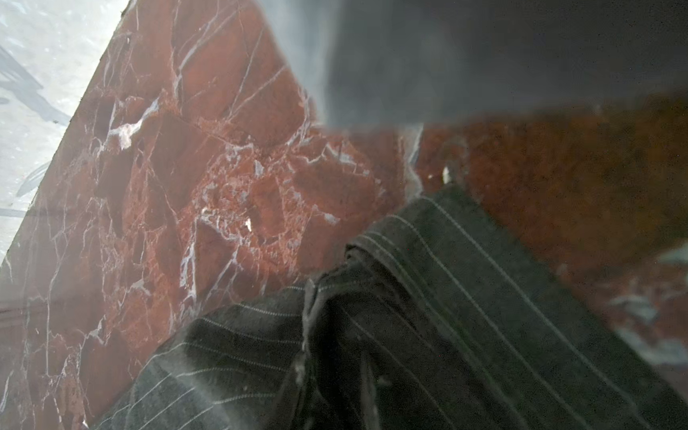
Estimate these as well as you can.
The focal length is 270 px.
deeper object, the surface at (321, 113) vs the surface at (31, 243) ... the surface at (31, 243)
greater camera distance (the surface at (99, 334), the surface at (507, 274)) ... the surface at (99, 334)
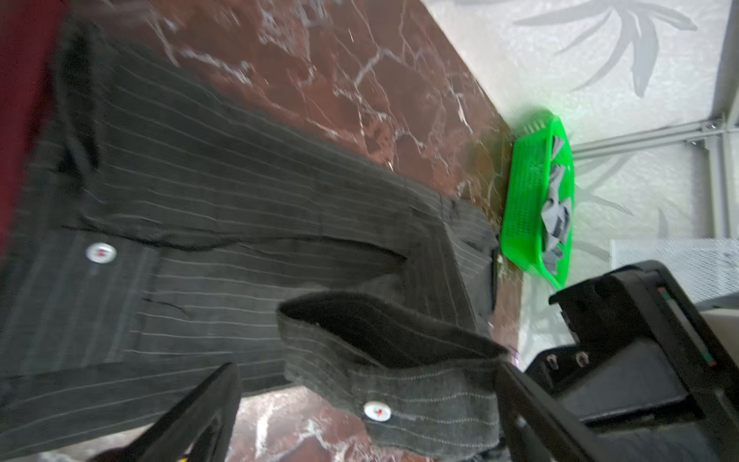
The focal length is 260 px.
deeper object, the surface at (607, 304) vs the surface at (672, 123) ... the surface at (672, 123)
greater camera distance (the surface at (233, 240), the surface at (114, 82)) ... the surface at (233, 240)
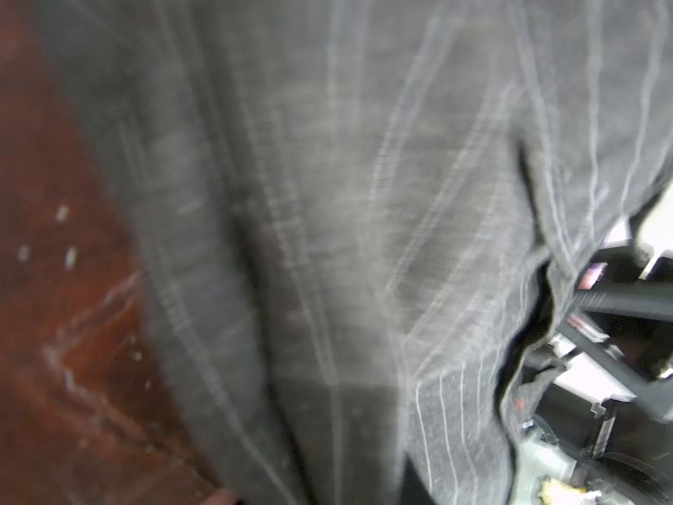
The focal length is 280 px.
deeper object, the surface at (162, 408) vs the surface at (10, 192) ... the surface at (162, 408)
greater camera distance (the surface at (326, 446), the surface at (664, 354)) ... the surface at (664, 354)
